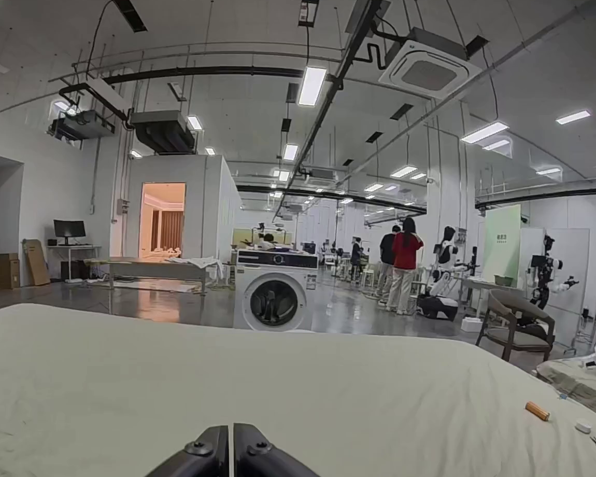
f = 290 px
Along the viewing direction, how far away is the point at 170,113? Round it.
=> 18 ft
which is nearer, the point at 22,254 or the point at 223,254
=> the point at 22,254
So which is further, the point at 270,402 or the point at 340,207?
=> the point at 340,207
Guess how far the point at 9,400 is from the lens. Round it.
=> 1 ft
